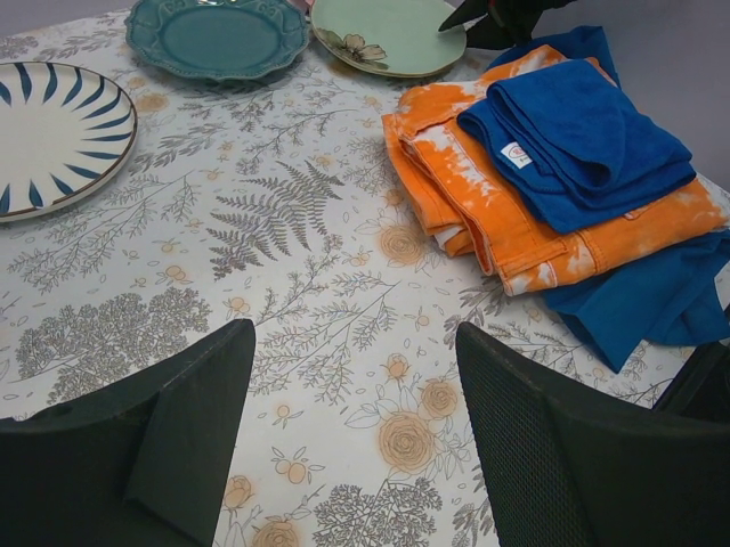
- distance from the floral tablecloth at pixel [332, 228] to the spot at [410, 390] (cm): 15.8
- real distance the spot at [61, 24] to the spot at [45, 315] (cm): 38.6
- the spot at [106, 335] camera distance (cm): 32.3
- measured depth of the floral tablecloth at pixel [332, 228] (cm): 40.3
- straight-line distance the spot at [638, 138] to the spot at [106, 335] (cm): 46.2
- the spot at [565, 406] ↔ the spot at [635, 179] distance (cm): 36.6
